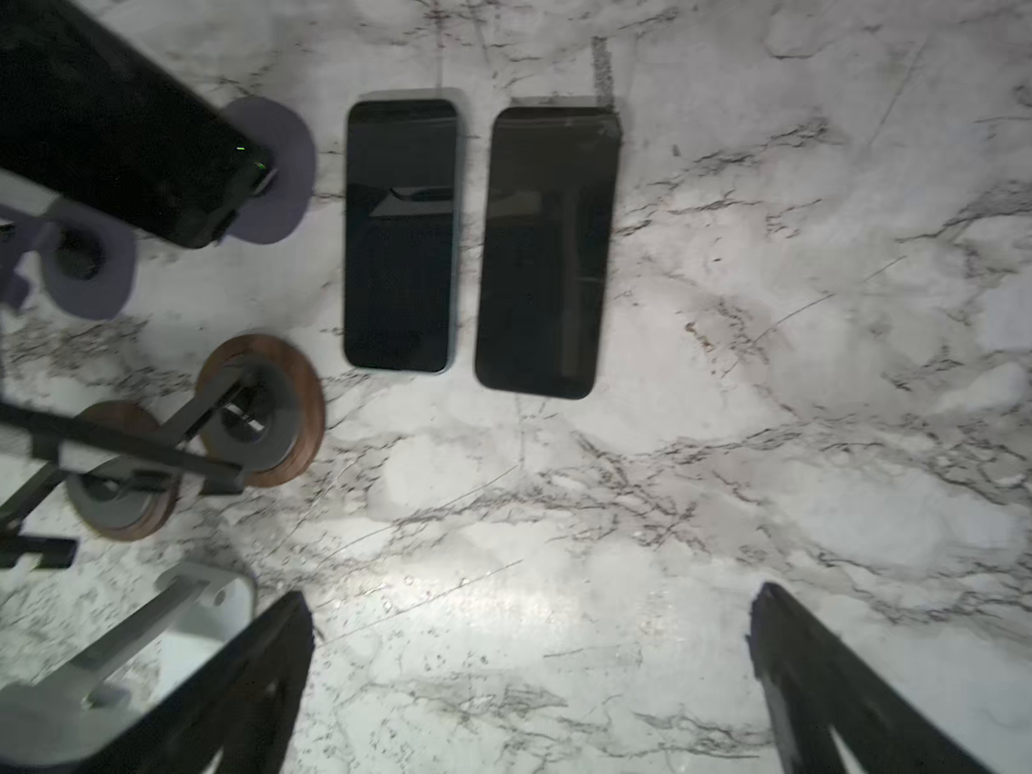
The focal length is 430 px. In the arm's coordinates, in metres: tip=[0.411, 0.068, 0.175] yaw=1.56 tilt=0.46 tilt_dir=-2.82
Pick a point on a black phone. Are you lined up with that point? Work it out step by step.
Black phone: pixel (37, 92)
Where the gripper would land: (556, 454)
Gap right in the picture: about -0.190 m
Gap up in the picture: about 0.148 m
Picture right, in the arm's axes = (cos(yaw), sin(yaw)) = (cos(1.56), sin(1.56)) = (0.011, 1.000)
Picture up, in the arm's axes = (-sin(yaw), cos(yaw)) = (-1.000, 0.011)
Move = gap right * picture right + gap up * picture up = -0.190 * (0.011, 1.000) + 0.148 * (-1.000, 0.011) = (-0.150, -0.188) m
Target = tip + move = (0.411, 0.068) + (-0.150, -0.188) = (0.261, -0.120) m
Distance to move = sqrt((-0.150)^2 + (-0.188)^2) = 0.241 m
Lined up (within 0.02 m)? 0.241 >= 0.02, so no
